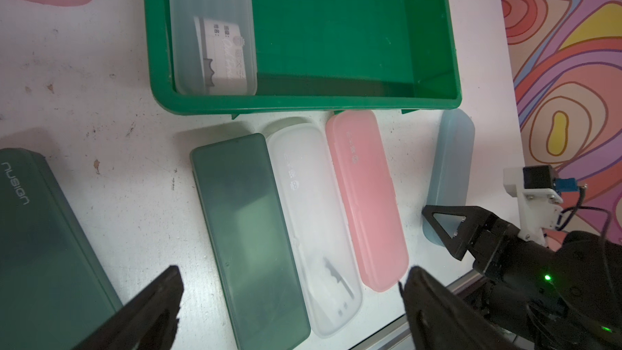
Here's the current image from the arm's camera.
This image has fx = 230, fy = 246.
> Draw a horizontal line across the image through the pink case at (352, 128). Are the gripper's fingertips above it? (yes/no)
No.
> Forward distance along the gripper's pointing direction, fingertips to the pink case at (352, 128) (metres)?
0.202 metres forward.
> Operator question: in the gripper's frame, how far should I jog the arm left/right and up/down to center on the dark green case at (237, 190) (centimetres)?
Move 4.9 centimetres left and 3.7 centimetres down.
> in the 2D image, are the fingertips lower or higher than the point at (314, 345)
The fingertips are higher in the 2D image.
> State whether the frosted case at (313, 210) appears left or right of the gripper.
Right, judging by the image.
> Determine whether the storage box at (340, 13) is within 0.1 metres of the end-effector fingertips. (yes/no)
no
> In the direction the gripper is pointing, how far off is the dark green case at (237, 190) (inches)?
4.3 inches along the approach axis.
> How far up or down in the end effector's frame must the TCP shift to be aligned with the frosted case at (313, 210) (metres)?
You'd move 0.081 metres down.
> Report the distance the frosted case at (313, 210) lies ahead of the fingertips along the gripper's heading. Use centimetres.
The frosted case at (313, 210) is 13.4 centimetres ahead.
